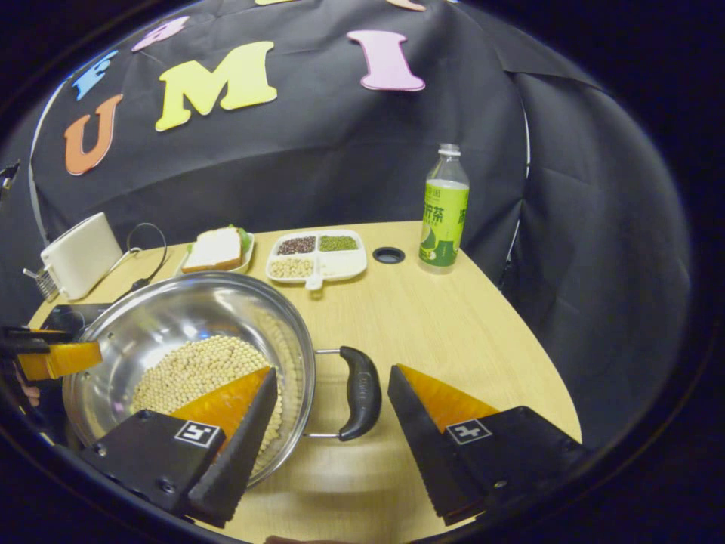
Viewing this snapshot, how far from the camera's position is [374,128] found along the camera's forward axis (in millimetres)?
522

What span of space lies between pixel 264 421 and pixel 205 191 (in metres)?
0.658

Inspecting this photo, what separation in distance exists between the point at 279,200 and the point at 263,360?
513 mm

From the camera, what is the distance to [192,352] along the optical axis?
20.9 centimetres

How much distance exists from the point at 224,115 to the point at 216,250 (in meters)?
0.434

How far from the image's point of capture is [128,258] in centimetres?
43.1

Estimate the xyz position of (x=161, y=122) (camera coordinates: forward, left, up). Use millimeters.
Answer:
(370, 537, 494)

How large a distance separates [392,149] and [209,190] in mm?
503

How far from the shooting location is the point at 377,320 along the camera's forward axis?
283 millimetres

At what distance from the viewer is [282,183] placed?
0.569 meters

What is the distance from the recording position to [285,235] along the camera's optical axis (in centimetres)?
50.1

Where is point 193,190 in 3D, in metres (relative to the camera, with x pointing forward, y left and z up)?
(0.509, 0.448, 0.259)

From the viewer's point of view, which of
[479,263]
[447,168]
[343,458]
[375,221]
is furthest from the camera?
[479,263]

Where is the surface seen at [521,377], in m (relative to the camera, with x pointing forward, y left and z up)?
(0.194, -0.174, -0.122)

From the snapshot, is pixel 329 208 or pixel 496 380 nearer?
pixel 496 380

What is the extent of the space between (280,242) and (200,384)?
13.22 inches

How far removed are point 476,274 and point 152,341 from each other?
467 mm

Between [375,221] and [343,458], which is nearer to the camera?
[343,458]

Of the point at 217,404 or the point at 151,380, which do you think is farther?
the point at 151,380

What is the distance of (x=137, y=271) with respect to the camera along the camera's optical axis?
0.375m

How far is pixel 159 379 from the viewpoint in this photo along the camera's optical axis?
17.0 centimetres

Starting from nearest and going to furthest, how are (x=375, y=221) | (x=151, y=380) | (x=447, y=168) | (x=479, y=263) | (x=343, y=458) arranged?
(x=343, y=458) → (x=151, y=380) → (x=447, y=168) → (x=375, y=221) → (x=479, y=263)

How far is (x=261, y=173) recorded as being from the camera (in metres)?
0.540
